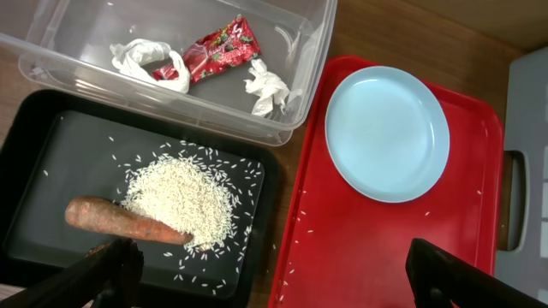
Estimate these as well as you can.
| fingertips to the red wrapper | 11.9 inches |
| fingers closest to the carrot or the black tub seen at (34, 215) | The carrot |
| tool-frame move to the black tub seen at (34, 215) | Left: 10.1 inches / down: 4.5 inches / forward: 6.4 inches |
